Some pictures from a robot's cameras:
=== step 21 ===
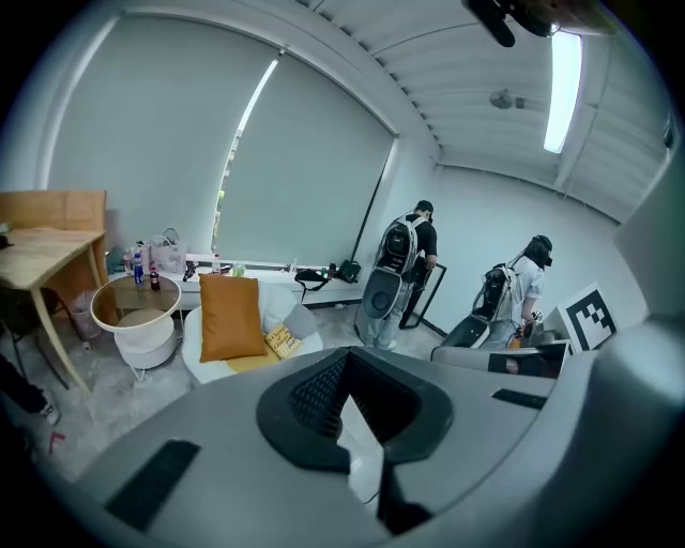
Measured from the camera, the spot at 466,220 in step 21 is 2.2m away.
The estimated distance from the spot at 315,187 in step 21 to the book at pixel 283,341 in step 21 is 1.5m.
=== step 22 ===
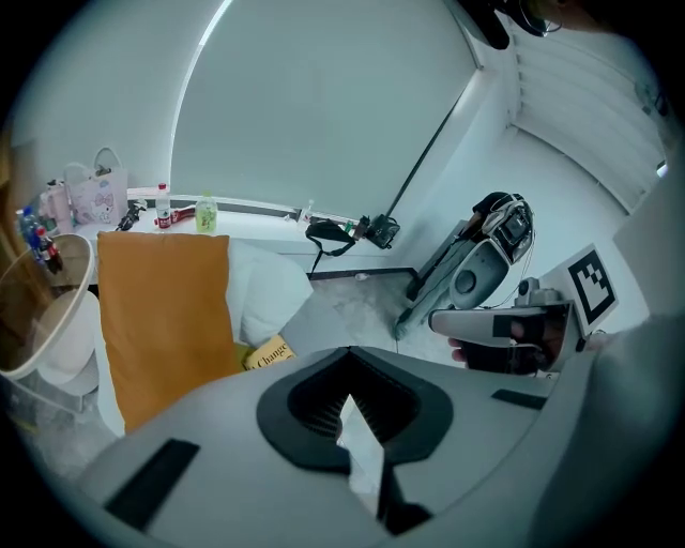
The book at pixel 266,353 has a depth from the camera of 0.5m.
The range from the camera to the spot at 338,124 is 0.8m.
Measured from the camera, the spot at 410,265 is 2.3m away.
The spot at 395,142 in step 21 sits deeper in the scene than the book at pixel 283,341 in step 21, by 0.9m.
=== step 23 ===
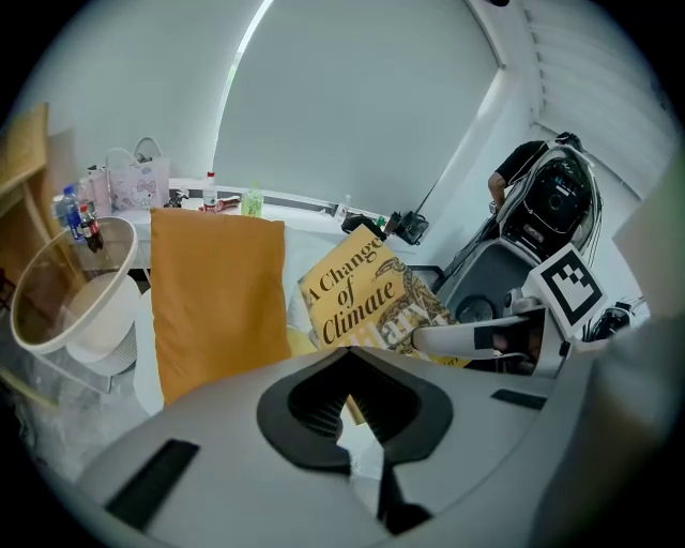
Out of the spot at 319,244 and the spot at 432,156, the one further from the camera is the spot at 432,156.
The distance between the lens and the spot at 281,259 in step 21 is 1.7m.
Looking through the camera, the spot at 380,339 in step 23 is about 0.2m away.
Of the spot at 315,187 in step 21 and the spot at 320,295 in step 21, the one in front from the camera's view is the spot at 315,187 in step 21.
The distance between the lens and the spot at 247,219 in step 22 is 0.8m.
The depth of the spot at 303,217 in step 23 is 1.0m.
